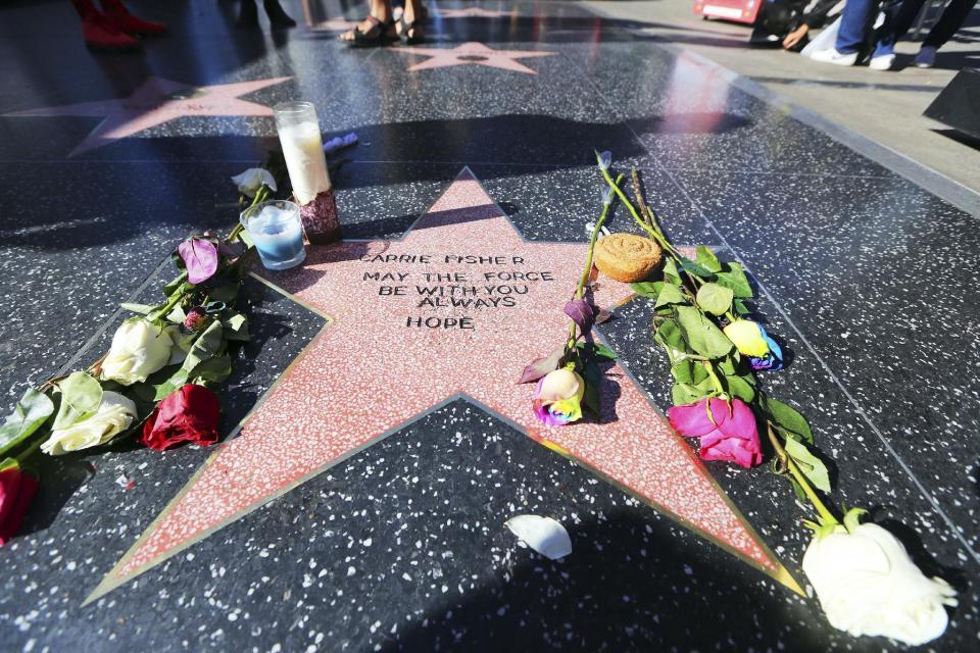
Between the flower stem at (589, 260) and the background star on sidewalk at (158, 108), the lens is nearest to the flower stem.
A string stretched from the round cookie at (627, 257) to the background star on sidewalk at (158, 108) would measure 50.1 inches.
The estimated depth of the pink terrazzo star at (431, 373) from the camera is 25.7 inches.
